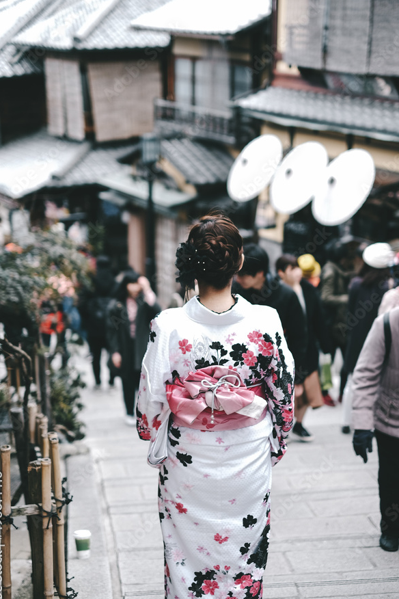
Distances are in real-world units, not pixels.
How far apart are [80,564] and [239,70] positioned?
13.4m

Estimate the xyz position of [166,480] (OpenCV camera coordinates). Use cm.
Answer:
(-15, 83, 329)

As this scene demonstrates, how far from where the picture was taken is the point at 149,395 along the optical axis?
3224mm

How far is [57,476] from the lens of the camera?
3.43 meters

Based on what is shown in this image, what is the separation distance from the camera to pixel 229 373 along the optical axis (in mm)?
3137

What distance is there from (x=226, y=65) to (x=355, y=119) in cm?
624

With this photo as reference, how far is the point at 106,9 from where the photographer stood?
19.1 m

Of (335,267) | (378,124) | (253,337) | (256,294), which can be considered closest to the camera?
(253,337)

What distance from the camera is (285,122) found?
491 inches

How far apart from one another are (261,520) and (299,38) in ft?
35.2

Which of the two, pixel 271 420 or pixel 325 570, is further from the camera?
pixel 325 570

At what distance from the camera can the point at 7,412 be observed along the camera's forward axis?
20.3 ft

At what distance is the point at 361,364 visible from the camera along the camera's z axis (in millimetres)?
4416

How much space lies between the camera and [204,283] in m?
3.14

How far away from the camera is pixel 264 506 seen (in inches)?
129

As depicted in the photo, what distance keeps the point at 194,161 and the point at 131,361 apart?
8788mm

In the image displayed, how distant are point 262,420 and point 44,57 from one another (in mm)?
19269

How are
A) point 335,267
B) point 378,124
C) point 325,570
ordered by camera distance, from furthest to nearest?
point 378,124 > point 335,267 > point 325,570

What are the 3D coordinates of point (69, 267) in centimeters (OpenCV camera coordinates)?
(-111, -28, 605)

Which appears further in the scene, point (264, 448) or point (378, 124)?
point (378, 124)

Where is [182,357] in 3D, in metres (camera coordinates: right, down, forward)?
(-0.07, 0.25, 3.14)

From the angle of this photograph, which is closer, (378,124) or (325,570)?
(325,570)

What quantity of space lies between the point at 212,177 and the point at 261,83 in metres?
2.24
